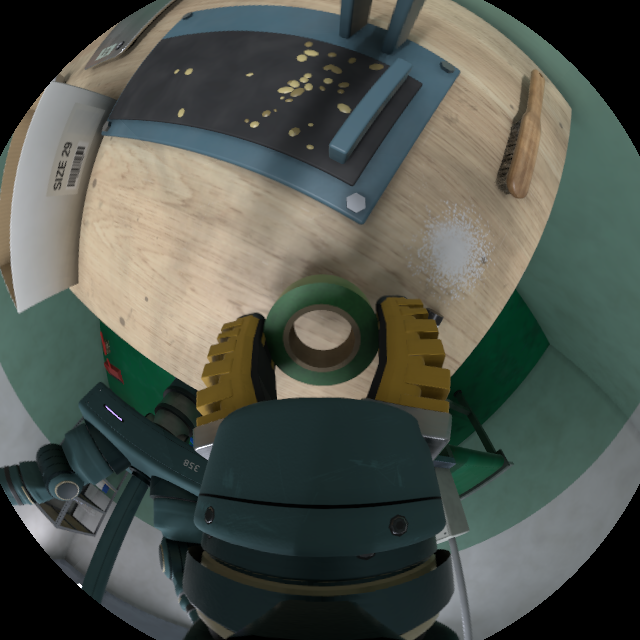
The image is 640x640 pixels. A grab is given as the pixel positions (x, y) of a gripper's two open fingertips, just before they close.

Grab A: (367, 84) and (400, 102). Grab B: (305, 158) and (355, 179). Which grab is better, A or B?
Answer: A

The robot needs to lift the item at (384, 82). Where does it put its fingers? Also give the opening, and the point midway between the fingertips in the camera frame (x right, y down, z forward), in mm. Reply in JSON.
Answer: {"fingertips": [[347, 98], [393, 122]], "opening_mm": 35, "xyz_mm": [34, -141, 93]}

